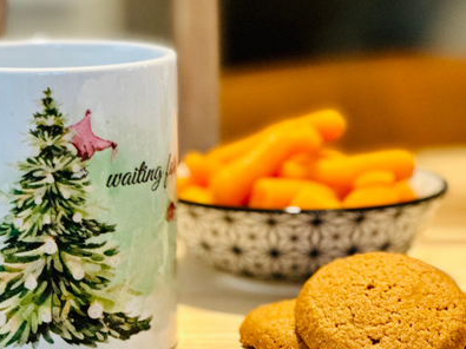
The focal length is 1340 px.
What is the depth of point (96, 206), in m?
0.442
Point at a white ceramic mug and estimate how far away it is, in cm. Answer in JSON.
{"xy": [40, 202], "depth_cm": 43.8}
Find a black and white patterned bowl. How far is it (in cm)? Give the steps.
Location: (303, 232)
Endpoints: (188, 247), (428, 216)
Size in pixels = √((428 − 188)² + (247 − 216)²) = 242 px
True size ≈ 9.3 cm
Depth = focal length × true size / size in pixels = 1340 × 9.3 / 242 = 51.5 cm
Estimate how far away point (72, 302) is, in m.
0.443
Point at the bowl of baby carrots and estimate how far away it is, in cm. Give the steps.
Location: (300, 199)
Endpoints: (179, 209), (446, 188)
Size in pixels = √((446 − 179)² + (209 − 188)²) = 268 px
True size ≈ 10.5 cm
Depth = focal length × true size / size in pixels = 1340 × 10.5 / 268 = 52.5 cm
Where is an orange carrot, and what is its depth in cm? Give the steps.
Location: (314, 119)
Endpoints: (207, 155), (343, 118)
Size in pixels = √((343 − 207)² + (155 − 118)²) = 141 px
True size ≈ 5.7 cm
Depth = focal length × true size / size in pixels = 1340 × 5.7 / 141 = 54.2 cm
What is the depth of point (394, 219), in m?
0.513
